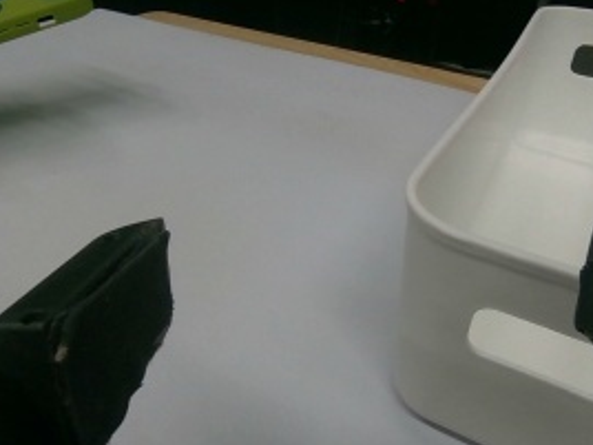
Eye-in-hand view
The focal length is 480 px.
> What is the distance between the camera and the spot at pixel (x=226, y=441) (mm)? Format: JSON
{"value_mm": 178}
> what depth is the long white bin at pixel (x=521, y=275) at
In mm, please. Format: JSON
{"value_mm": 113}
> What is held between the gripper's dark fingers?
Nothing
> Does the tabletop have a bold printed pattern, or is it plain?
The tabletop is plain, with no bold printed pattern.
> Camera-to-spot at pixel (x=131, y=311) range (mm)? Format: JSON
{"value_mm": 76}
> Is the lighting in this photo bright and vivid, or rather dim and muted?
The lighting is rather dim and muted.
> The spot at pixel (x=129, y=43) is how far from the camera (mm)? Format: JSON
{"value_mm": 545}
